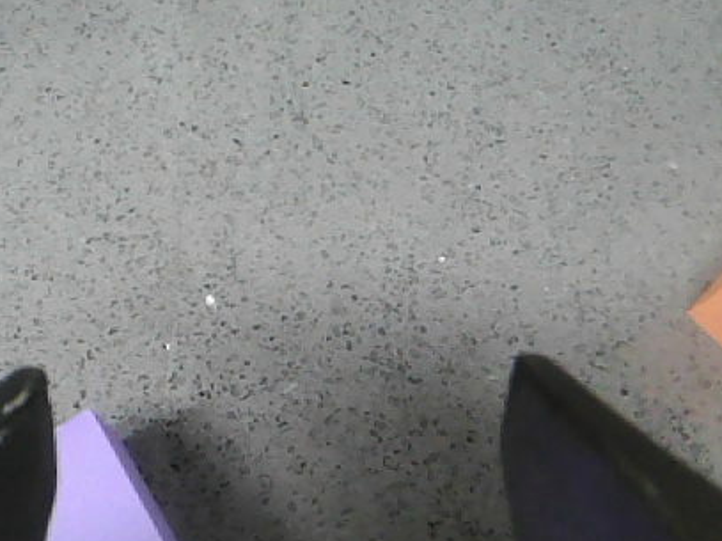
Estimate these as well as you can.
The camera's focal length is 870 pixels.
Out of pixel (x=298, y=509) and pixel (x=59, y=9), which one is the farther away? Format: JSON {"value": "pixel (x=59, y=9)"}
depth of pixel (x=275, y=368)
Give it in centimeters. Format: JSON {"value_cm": 29.9}
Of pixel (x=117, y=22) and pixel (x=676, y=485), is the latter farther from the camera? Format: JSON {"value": false}
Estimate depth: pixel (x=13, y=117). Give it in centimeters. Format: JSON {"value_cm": 31.7}
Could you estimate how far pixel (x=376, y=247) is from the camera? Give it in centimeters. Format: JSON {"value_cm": 31.7}
